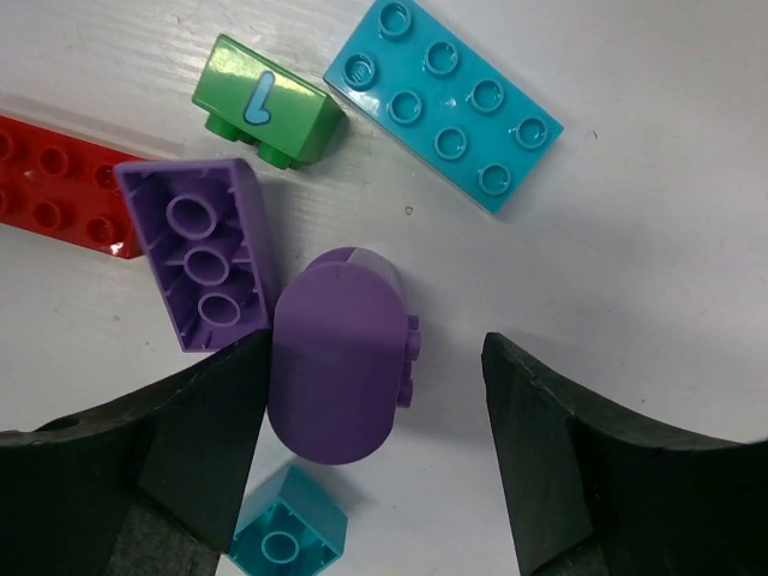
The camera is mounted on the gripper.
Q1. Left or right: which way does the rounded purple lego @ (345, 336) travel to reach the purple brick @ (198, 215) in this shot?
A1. left

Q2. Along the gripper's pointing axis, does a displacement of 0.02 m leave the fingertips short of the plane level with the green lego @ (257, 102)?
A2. yep

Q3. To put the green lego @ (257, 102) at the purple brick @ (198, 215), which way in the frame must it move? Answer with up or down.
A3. down

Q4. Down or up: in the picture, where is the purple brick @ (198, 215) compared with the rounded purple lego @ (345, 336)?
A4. up

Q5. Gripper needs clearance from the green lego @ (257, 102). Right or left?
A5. right

